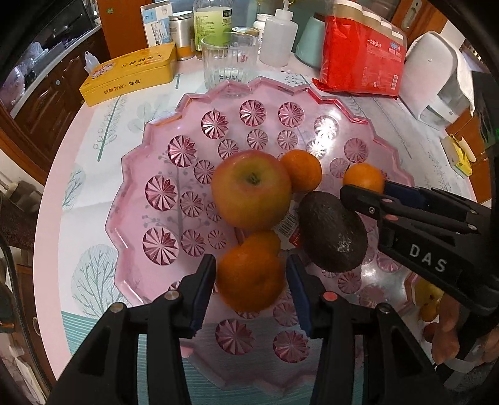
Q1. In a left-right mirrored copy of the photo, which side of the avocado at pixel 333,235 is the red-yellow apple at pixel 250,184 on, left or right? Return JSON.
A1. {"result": "right"}

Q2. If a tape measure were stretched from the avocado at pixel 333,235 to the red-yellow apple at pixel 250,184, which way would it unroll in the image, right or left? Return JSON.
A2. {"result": "left"}

